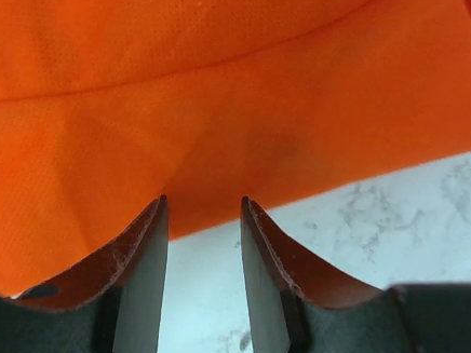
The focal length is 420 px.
How much left-right adjustment before the fingers are lined up with the orange cloth at pixel x=84, y=53?
A. left by 4 centimetres
B. right by 4 centimetres
Answer:
A
How far does the arm still need to advance before the fingertips are even with the orange cloth at pixel x=84, y=53?
Answer:
4 centimetres
